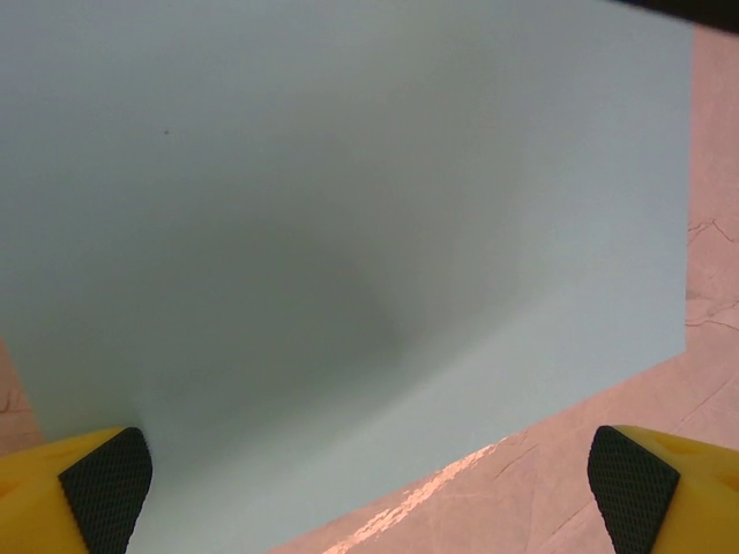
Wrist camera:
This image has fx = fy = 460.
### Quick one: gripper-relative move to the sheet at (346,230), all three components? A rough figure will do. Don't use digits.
zero centimetres to the left, four centimetres up, three centimetres forward

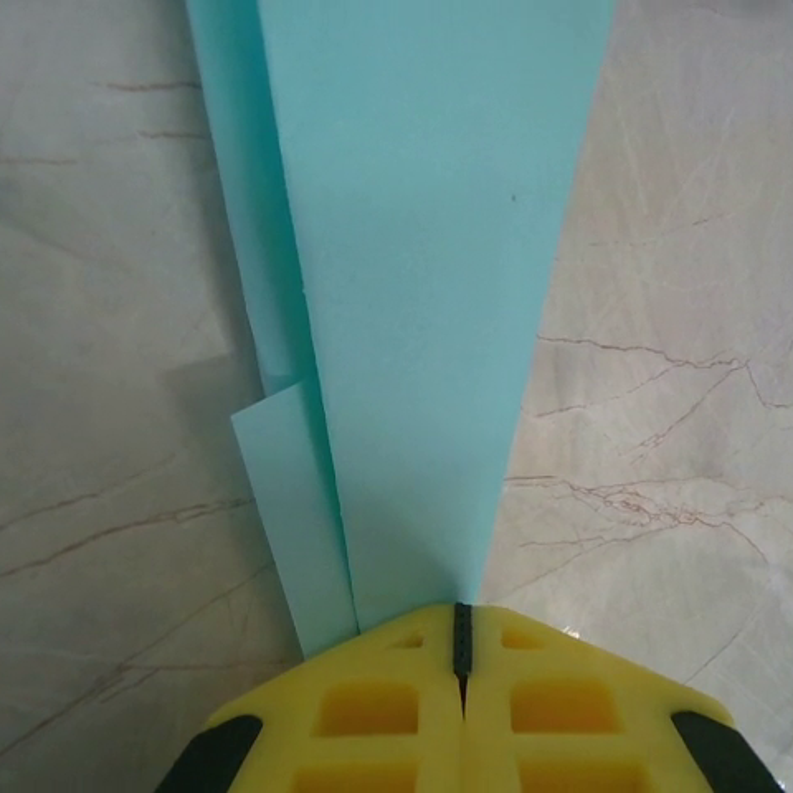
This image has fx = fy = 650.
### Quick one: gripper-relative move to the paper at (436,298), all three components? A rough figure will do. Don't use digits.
zero centimetres to the left, five centimetres up, one centimetre forward

